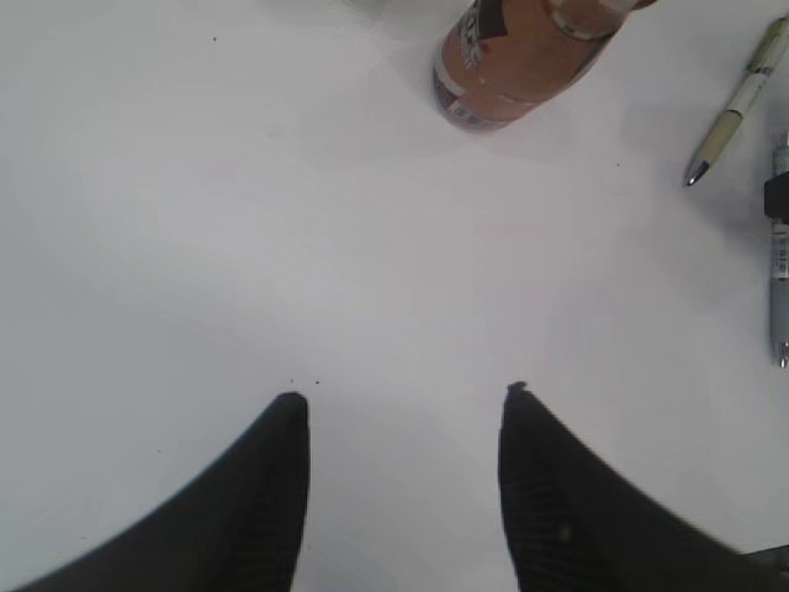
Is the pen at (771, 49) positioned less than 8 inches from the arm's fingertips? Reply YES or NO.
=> NO
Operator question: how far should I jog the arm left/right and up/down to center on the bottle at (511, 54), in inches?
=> 1.7 inches right, then 2.7 inches up
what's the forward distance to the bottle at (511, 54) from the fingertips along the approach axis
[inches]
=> approx. 6.4 inches
